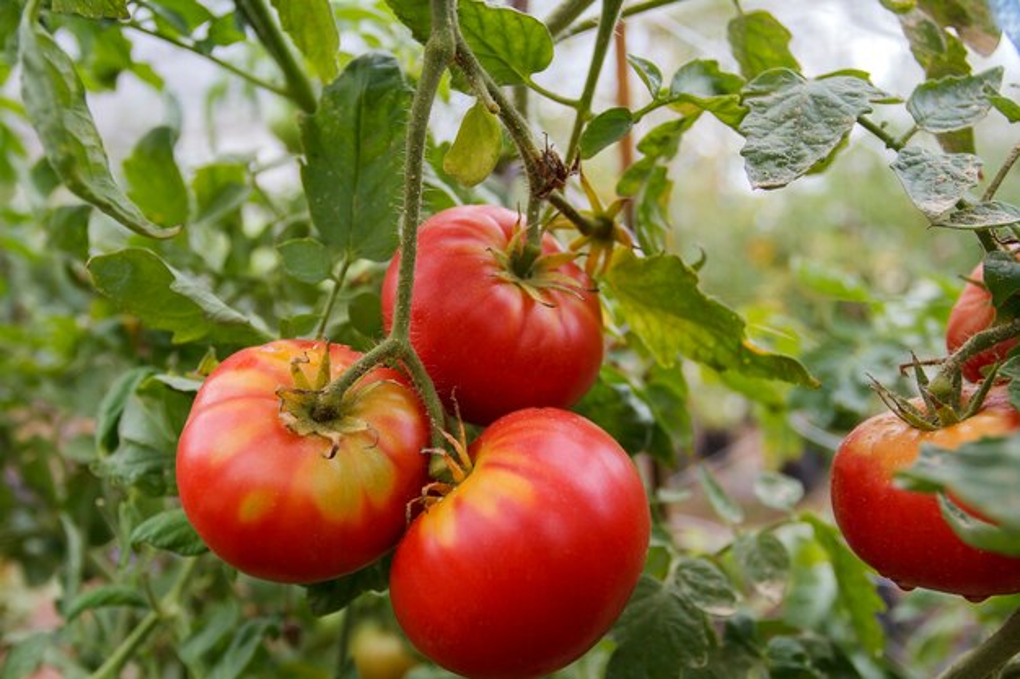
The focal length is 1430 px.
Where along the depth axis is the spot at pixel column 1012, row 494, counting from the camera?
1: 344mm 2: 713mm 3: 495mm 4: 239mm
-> 1
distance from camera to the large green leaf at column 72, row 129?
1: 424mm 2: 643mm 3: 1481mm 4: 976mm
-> 1
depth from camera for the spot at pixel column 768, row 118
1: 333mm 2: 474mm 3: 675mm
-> 2
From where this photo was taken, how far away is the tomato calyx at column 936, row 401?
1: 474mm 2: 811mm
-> 1
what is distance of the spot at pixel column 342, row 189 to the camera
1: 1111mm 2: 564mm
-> 2
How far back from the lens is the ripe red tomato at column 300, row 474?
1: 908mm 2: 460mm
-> 2
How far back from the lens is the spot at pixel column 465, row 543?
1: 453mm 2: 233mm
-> 1
